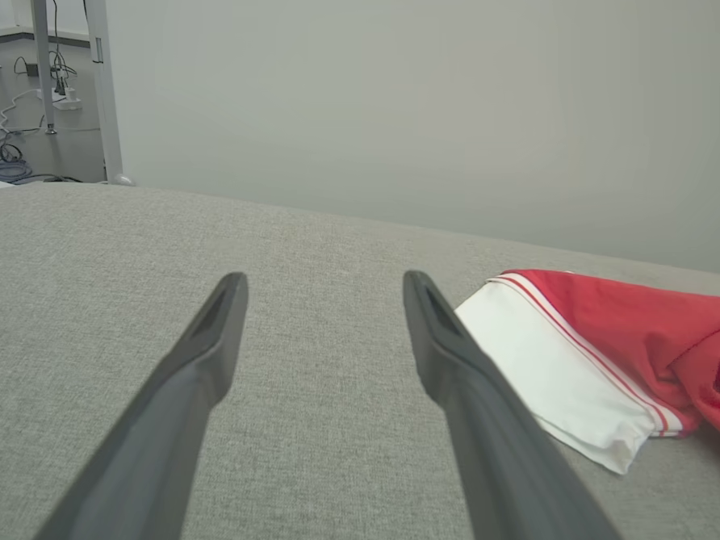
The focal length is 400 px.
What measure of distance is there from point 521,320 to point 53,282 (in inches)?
13.40

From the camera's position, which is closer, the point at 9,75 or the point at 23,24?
the point at 9,75

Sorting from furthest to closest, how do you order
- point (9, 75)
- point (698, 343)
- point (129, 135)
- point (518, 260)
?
point (9, 75), point (129, 135), point (518, 260), point (698, 343)

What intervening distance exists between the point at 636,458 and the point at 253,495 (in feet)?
0.709

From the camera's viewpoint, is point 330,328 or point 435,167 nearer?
point 330,328

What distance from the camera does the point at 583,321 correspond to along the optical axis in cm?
30.5

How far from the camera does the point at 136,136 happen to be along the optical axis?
58.4 centimetres

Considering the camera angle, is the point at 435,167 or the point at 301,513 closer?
the point at 301,513

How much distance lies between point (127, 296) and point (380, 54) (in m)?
0.454

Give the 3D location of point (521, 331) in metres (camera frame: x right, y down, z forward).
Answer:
(0.117, 0.045, 0.306)

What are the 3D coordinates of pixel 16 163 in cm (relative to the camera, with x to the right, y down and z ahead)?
(-103.6, -32.3, 104.0)

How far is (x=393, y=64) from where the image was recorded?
1.756 feet

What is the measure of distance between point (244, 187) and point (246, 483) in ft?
1.759

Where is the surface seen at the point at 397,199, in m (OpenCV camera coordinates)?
(0.060, -0.116, 0.655)

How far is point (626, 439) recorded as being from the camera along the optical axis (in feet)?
0.819

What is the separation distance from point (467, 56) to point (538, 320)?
388 millimetres

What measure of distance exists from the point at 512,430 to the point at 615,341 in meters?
0.263

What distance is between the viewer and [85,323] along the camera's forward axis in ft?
0.734

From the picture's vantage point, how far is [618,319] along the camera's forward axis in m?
0.289

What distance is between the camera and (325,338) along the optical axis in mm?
258

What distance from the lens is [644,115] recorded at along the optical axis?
0.593 metres

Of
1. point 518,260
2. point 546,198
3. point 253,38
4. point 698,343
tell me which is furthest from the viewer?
point 546,198

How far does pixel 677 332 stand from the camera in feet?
0.855
